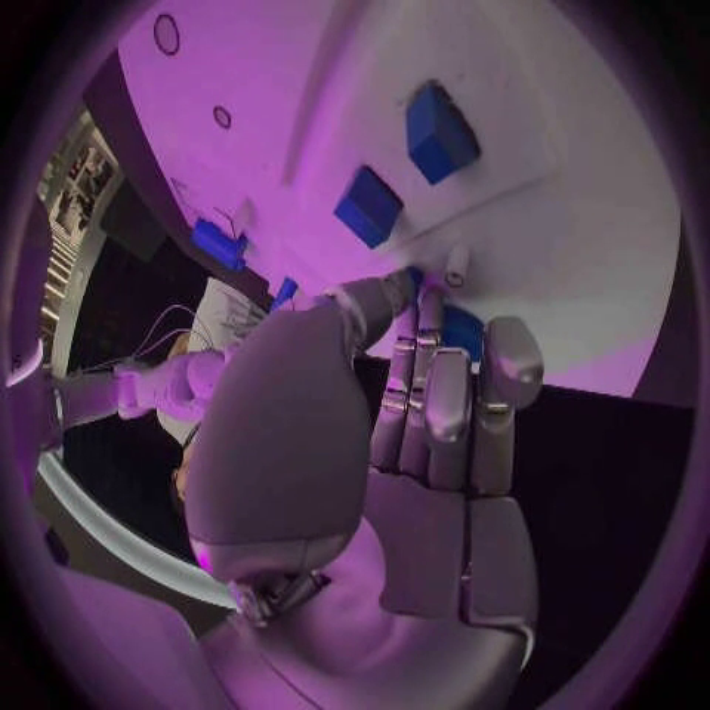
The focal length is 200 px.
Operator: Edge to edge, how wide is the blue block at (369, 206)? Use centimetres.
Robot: 2.1 cm
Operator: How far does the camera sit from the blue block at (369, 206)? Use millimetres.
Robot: 71 mm
